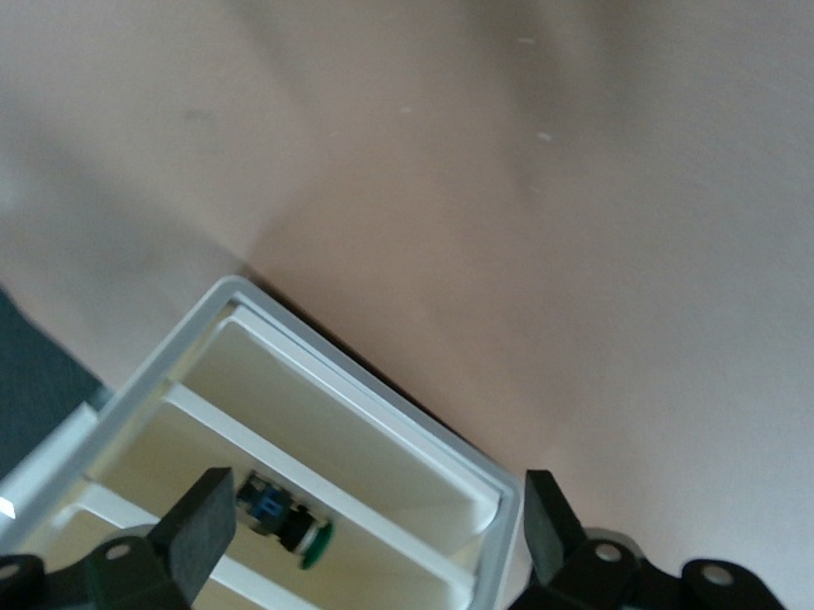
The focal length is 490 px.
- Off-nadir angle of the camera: 51°
